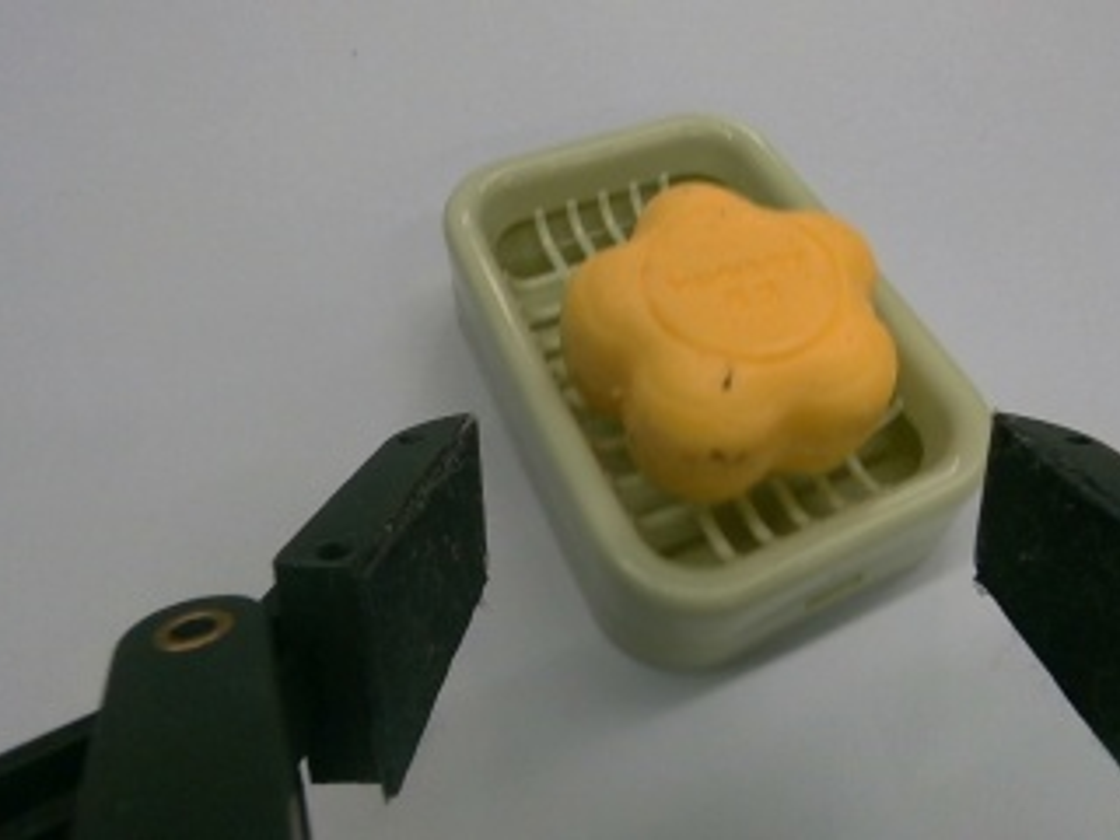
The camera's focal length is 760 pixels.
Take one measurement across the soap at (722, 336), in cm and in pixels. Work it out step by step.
Actual size ≈ 6.1 cm
Edge pixels: (572, 383), (873, 291)
Apparent size = √((873 − 572)² + (383 − 291)²) = 315 px
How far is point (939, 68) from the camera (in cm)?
26.9
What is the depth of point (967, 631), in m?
0.158
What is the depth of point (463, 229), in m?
0.169
